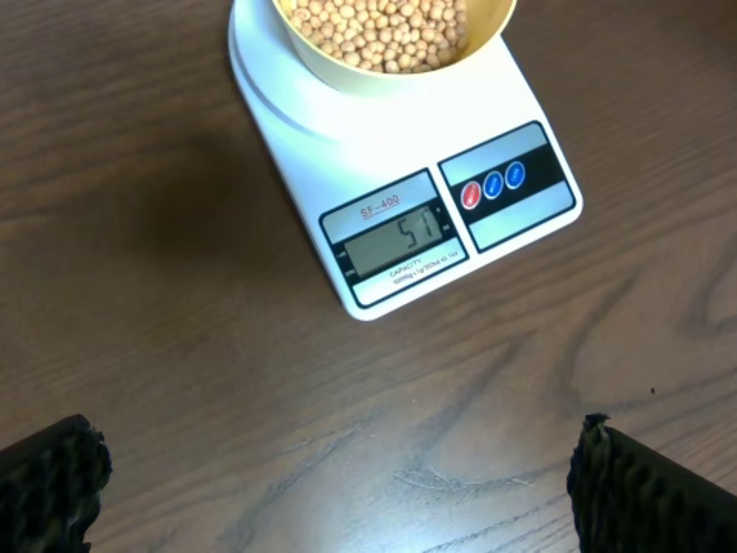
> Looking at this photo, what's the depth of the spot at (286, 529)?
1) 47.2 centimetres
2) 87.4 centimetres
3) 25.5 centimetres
3) 25.5 centimetres
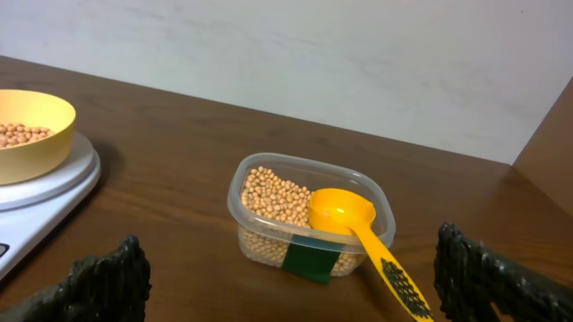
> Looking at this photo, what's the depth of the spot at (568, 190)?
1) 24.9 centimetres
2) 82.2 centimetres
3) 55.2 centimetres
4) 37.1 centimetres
3) 55.2 centimetres
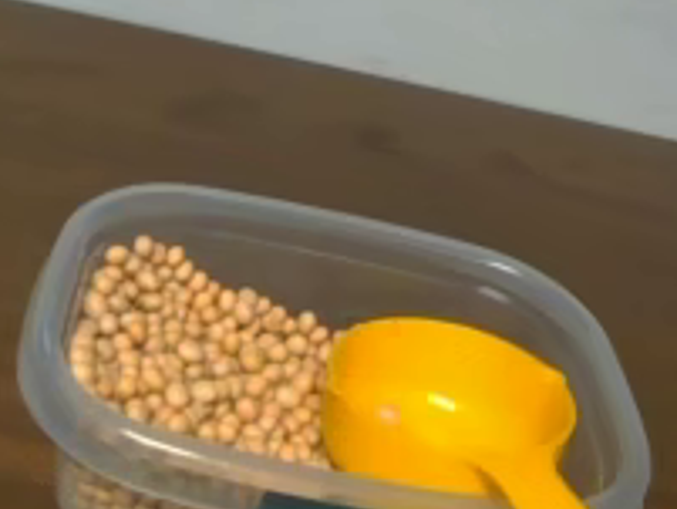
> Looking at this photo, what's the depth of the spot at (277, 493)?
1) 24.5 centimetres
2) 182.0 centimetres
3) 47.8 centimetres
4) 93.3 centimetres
1) 24.5 centimetres
